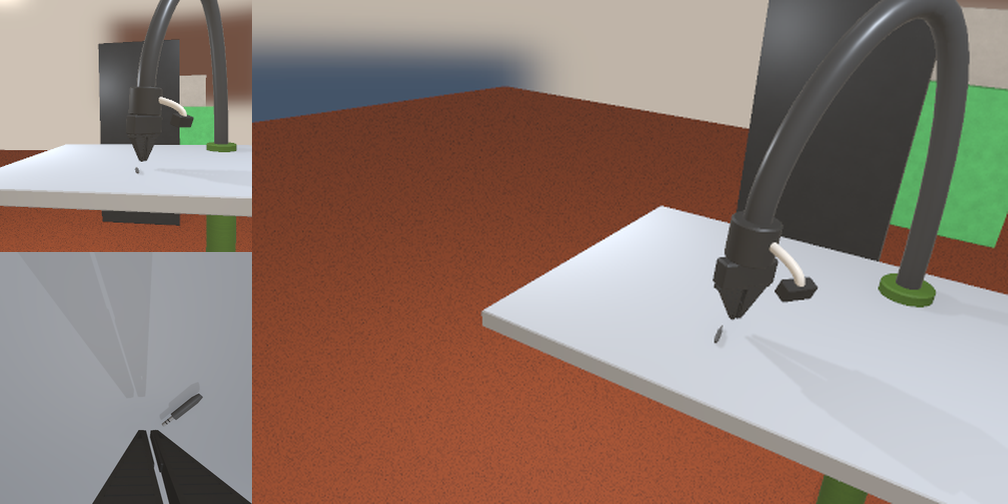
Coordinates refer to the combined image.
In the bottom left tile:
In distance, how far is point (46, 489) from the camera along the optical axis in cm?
14.4

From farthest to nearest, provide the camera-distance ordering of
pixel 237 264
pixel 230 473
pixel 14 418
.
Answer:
pixel 230 473
pixel 14 418
pixel 237 264

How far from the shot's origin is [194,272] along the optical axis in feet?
0.250

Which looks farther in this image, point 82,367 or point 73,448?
point 73,448

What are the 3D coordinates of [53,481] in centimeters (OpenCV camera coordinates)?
(-9.0, 12.9, 14.0)

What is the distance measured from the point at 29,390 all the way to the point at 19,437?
58 millimetres

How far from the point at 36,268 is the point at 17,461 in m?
0.182

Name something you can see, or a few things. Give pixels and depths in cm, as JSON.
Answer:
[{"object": "plug", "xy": [183, 408], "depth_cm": 10.6}]

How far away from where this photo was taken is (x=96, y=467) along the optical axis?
135 mm

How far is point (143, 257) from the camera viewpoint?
72 millimetres

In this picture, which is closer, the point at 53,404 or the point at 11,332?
the point at 11,332

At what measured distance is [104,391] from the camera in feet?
0.335

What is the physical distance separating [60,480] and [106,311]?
195mm

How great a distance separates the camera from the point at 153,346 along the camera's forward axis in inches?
3.60

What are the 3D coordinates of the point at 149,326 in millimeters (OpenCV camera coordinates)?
(18, -40, 86)

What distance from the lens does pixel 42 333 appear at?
0.274ft

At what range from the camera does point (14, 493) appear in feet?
0.469

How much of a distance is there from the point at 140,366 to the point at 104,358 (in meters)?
0.031
